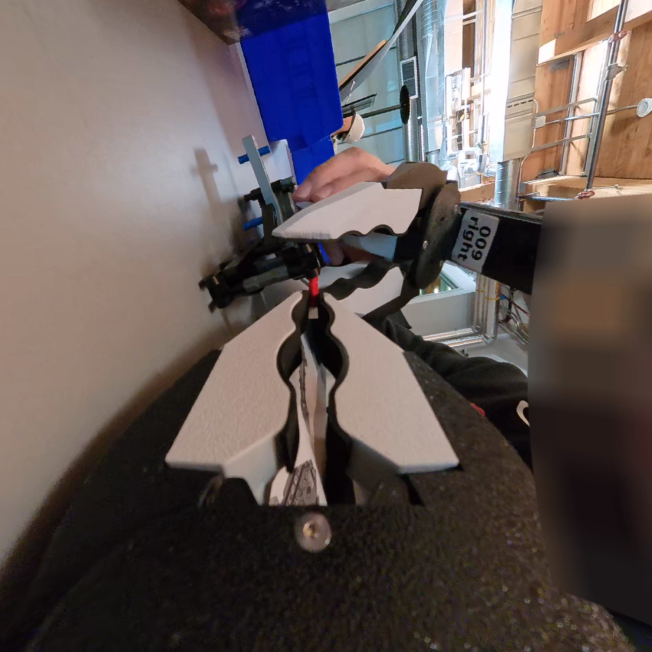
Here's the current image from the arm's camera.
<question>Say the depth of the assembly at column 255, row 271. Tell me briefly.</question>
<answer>Roughly 16.0 centimetres.</answer>
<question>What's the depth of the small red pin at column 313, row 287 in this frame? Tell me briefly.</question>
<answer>It's roughly 14.4 centimetres from the lens.</answer>
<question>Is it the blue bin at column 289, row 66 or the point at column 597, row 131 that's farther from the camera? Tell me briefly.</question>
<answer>That would be the point at column 597, row 131.</answer>
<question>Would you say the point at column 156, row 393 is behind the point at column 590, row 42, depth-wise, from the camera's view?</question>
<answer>no</answer>
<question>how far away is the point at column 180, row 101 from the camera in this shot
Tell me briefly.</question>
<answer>About 16.1 centimetres from the camera.</answer>
